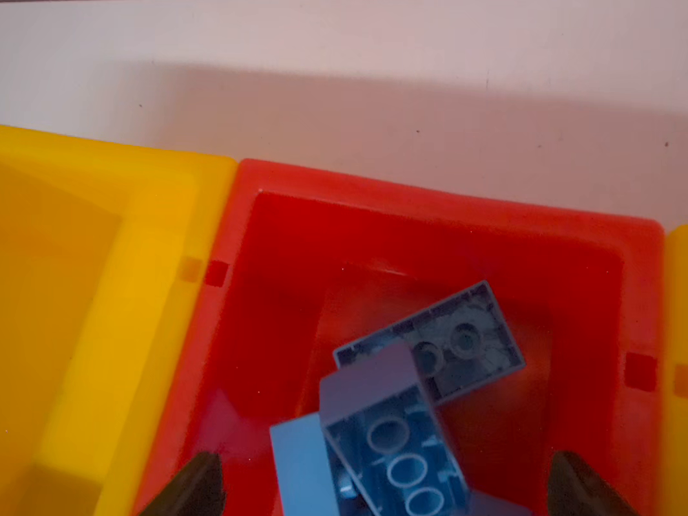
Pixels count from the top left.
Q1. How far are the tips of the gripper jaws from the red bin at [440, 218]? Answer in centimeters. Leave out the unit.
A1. 6.1

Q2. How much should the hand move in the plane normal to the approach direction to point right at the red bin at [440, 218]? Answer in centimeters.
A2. right: 1.8 and up: 3.6

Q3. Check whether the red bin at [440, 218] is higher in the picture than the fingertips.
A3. yes

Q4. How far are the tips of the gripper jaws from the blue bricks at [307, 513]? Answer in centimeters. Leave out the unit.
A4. 6.4

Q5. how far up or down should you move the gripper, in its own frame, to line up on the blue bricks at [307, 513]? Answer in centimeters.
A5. down: 5.4

